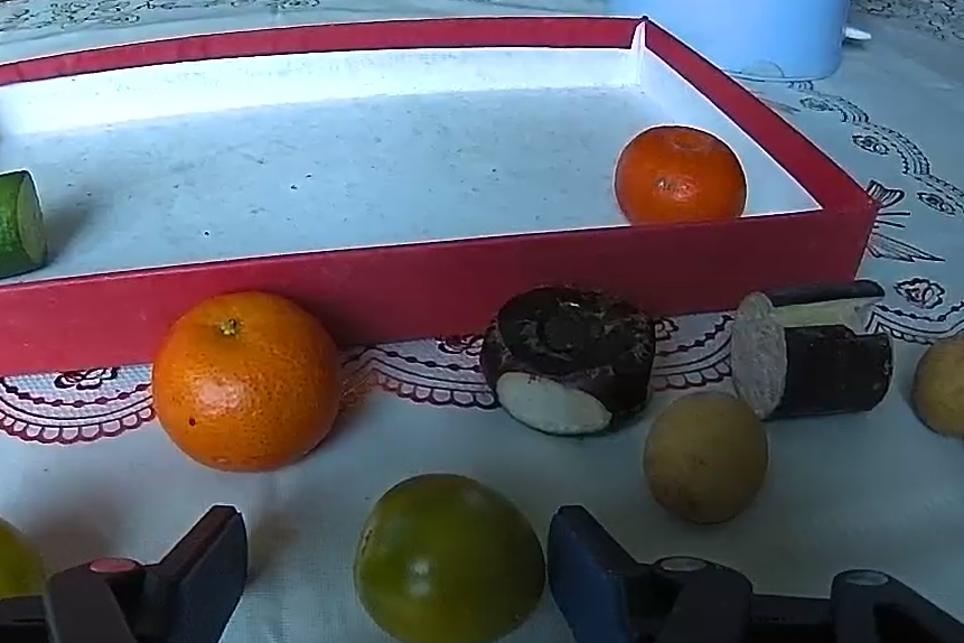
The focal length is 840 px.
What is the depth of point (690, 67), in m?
0.333
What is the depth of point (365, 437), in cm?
19.8
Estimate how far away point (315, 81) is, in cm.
36.1
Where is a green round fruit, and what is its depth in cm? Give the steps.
Position in the image: (447, 556)
Edge pixels: (364, 524), (533, 608)
Size in pixels = √((533 - 364)² + (608 - 524)²) = 189 px
Real size ≈ 3.4 cm
Depth = focal length · real size / size in pixels = 840 · 3.4 / 189 = 15.1 cm
